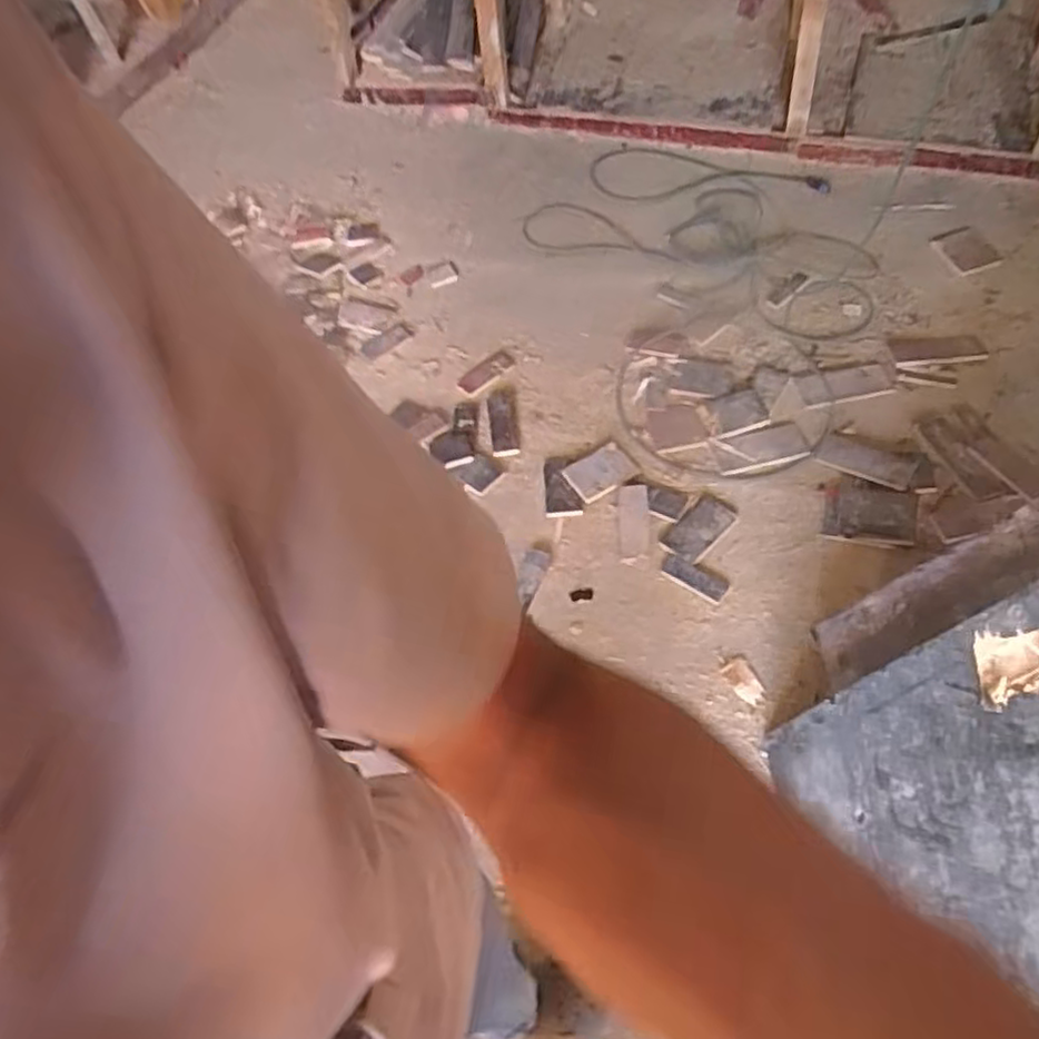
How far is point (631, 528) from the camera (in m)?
1.838
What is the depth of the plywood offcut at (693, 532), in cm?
181.5
